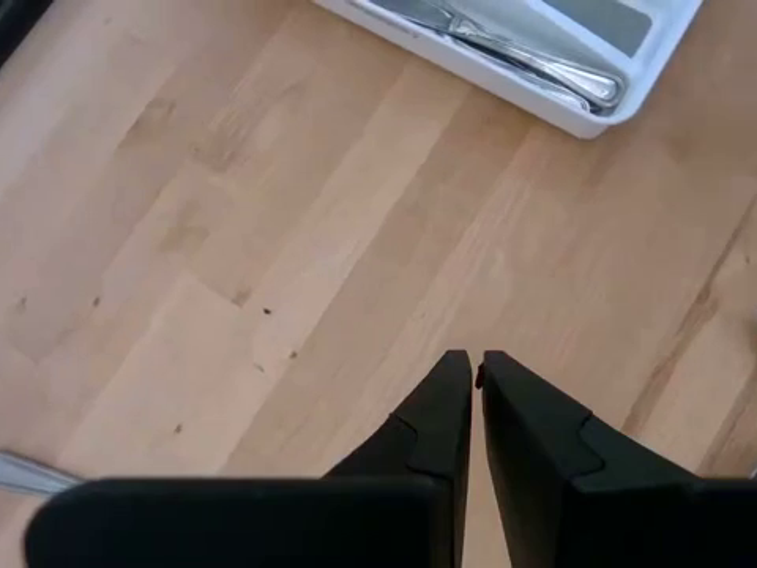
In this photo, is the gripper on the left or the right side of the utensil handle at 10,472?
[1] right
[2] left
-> 1
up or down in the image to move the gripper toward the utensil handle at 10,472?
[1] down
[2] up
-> 1
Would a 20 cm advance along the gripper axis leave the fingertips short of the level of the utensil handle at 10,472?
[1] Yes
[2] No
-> 2
